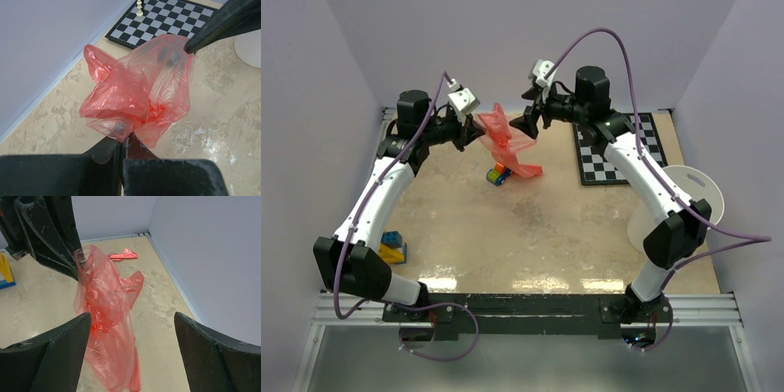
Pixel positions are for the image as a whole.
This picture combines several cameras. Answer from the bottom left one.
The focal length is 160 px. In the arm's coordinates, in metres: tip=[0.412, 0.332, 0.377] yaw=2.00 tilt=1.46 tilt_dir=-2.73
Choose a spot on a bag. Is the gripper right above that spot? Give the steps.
Bag: pixel (106, 306)
Going straight down, the gripper lands at: (107, 372)
Offset right in the picture ≈ -0.023 m
Offset up in the picture ≈ 0.026 m
Picture right, in the arm's axes = (cos(yaw), sin(yaw)) = (cos(2.00), sin(2.00)) = (-0.416, 0.909)
Picture up, in the arm's axes = (-sin(yaw), cos(yaw)) = (-0.909, -0.416)
Move = offset right · picture right + offset up · picture up = -0.023 · (-0.416, 0.909) + 0.026 · (-0.909, -0.416) = (-0.014, -0.032) m
Target = tip + move = (0.412, 0.332) + (-0.014, -0.032) = (0.398, 0.300) m
Length of the move = √((-0.014)² + (-0.032)²) = 0.035 m
Lined up (within 0.02 m)? 0.035 ≥ 0.02, so no
